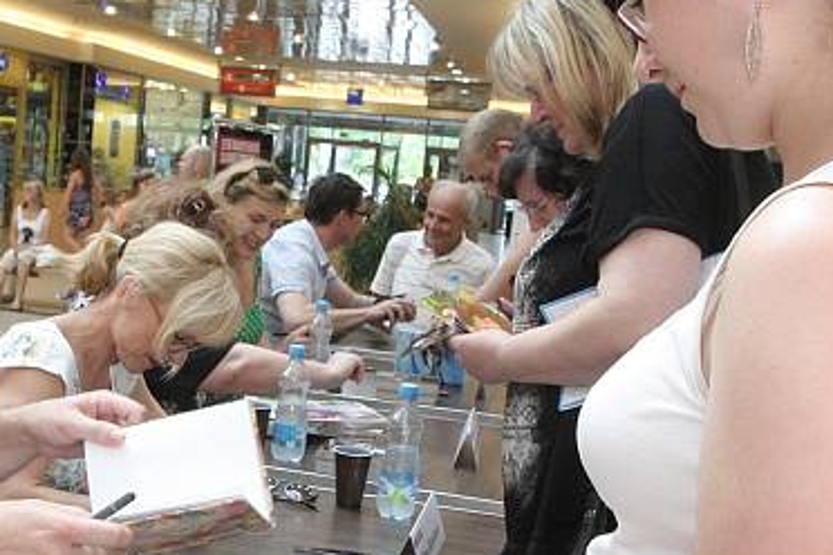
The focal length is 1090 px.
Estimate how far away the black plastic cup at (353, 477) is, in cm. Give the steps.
Endpoints: (353, 443), (353, 512)
True size ≈ 15.7 cm
Size in the image = 512 - 443 = 69 px
Distance = focal length * true size / size in the image = 1090 * 15.7 / 69 = 248.0 cm
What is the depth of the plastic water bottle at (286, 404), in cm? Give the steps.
Endpoints: (291, 343), (289, 465)
True size ≈ 33.9 cm
Size in the image = sqrt((291 - 289)^2 + (465 - 343)^2) = 122 px
Distance = focal length * true size / size in the image = 1090 * 33.9 / 122 = 302.9 cm
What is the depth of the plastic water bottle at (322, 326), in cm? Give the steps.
Endpoints: (322, 300), (320, 361)
True size ≈ 23.4 cm
Size in the image = sqrt((322 - 320)^2 + (361 - 300)^2) = 61 px
Distance = focal length * true size / size in the image = 1090 * 23.4 / 61 = 418.1 cm
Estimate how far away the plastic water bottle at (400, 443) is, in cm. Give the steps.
Endpoints: (404, 382), (394, 521)
True size ≈ 32.0 cm
Size in the image = sqrt((404 - 394)^2 + (521 - 382)^2) = 139 px
Distance = focal length * true size / size in the image = 1090 * 32.0 / 139 = 250.9 cm
